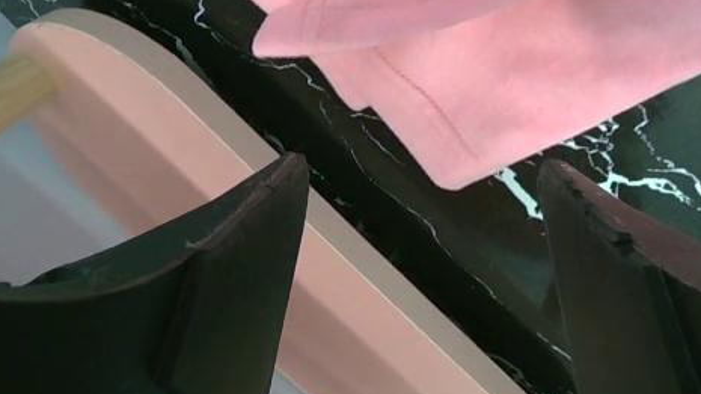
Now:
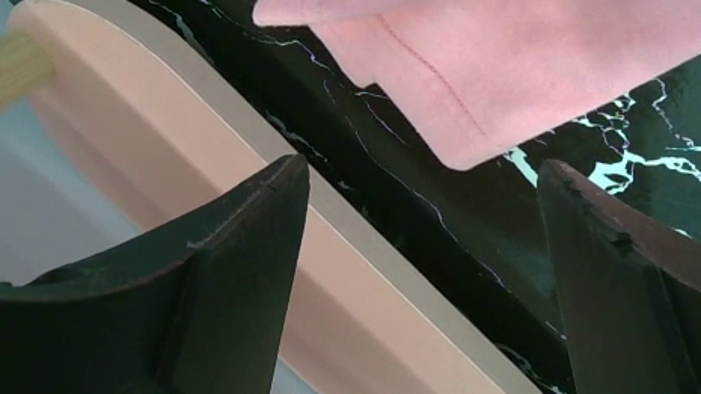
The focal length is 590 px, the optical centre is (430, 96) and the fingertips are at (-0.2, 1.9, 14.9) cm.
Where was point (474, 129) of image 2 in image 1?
[465, 151]
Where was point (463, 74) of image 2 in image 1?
[454, 100]
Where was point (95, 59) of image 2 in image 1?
[97, 81]
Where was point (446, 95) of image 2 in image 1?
[439, 119]
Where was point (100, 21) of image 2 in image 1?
[101, 45]
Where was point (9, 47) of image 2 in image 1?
[12, 69]
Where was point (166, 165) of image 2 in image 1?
[164, 181]
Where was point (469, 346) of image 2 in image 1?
[462, 357]
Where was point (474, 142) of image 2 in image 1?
[465, 163]
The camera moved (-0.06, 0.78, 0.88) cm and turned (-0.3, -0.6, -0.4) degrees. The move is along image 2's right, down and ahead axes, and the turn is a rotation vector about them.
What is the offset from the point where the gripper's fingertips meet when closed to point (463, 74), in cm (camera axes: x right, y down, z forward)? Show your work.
Same point in image 1: (454, 100)
Lens distortion: small
Corrected for the turn = (454, 100) rotated by (0.3, 0.6, 0.4) degrees = (460, 97)
Parallax in y = 97 - 74 = 23 px
Pixels from centre = 97 - 96 = 1 px
Depth = (focal length * move down - pixels from centre * move ahead) / parallax = (590 * 0.78 - 1 * 0.88) / 23 = (460.2 - 0.88) / 23 = 459.32 / 23 = 20.0 cm
Right of the camera = (x - centre x) * depth / focal length = (463 - 430) * 20.0 / 590 = 1.1 cm
Down from the camera = (y - centre y) * depth / focal length = (74 - 96) * 20.0 / 590 = -0.7 cm
Offset = (right, down, depth) - fingertips = (1.1, -0.7, 20.0) - (-0.2, 1.9, 14.9) = (1.3, -2.6, 5.1) cm
If I closed now, would that point be between the fingertips? no
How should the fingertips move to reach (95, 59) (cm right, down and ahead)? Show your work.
Same point in image 1: (97, 81)
Lens distortion: small
Corrected for the turn = (97, 81) rotated by (0.3, 0.6, 0.4) degrees = (105, 76)
Parallax in y = 76 - 59 = 17 px
Pixels from centre = 76 - 96 = -20 px
Depth = (focal length * move down - pixels from centre * move ahead) / parallax = (590 * 0.78 - (-20) * 0.88) / 17 = (460.2 - (-17.6)) / 17 = 477.8 / 17 = 28.1 cm
Right of the camera = (x - centre x) * depth / focal length = (95 - 430) * 28.1 / 590 = -16.0 cm
Down from the camera = (y - centre y) * depth / focal length = (59 - 96) * 28.1 / 590 = -1.8 cm
Offset = (right, down, depth) - fingertips = (-16.0, -1.8, 28.1) - (-0.2, 1.9, 14.9) = (-15.8, -3.7, 13.2) cm
If I closed now, would that point be between the fingertips? no
